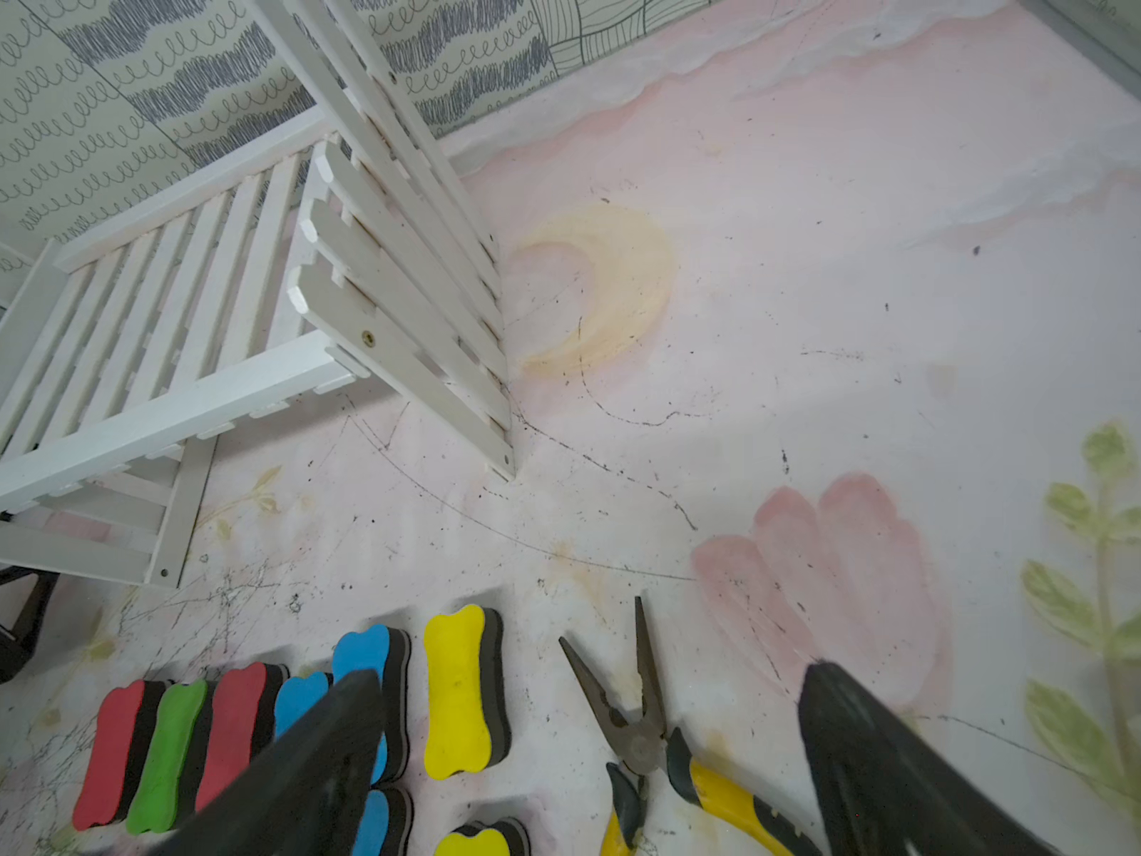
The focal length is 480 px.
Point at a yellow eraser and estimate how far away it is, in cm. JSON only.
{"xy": [471, 735], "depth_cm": 22.8}
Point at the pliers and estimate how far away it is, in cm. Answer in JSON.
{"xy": [637, 741], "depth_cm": 21.3}
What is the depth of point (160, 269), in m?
0.30
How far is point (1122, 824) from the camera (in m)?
0.17
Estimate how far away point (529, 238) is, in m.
0.40
